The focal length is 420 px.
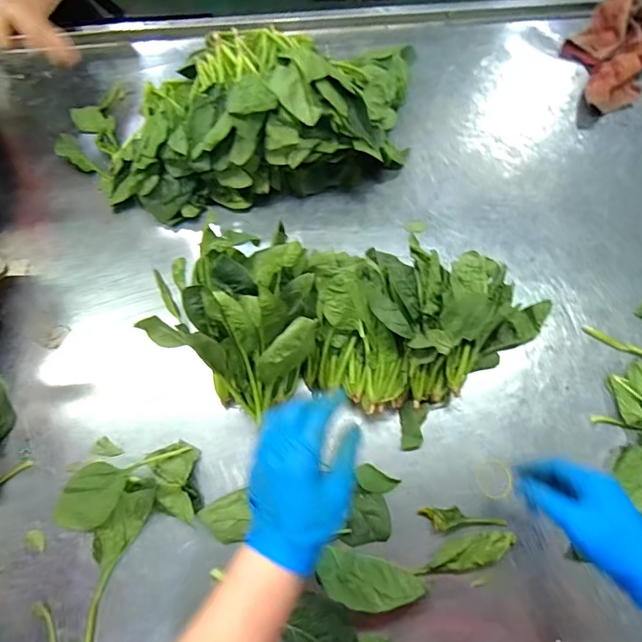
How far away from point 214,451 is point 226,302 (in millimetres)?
213

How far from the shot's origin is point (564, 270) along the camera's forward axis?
62.9 cm

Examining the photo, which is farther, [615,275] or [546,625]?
[615,275]

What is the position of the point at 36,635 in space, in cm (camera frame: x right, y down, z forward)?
(-32.3, 35.7, 47.6)

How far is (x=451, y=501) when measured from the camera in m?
0.522

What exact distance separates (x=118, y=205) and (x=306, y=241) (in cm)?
32.2

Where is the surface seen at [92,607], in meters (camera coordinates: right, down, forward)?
(-0.265, 0.331, 0.486)

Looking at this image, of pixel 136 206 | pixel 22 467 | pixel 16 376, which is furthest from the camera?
pixel 136 206

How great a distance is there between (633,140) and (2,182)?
43.76 inches

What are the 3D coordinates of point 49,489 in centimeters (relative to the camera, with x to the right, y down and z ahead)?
(-35.1, 21.7, 54.2)

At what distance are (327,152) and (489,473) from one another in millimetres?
485

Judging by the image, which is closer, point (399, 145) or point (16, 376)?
point (16, 376)

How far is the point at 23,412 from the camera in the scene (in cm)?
58.7

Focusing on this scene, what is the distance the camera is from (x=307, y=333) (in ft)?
1.403

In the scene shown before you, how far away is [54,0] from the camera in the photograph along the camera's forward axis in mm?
606

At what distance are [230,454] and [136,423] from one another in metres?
0.141

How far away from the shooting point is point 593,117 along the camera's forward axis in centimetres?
72.9

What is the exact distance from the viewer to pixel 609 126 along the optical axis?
72.6 cm

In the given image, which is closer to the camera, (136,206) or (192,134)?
(192,134)

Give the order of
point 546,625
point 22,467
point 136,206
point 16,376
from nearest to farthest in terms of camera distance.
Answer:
point 546,625, point 22,467, point 16,376, point 136,206

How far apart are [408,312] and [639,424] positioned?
0.340m

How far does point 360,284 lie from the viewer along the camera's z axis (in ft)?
1.641

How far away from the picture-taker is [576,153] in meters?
0.707
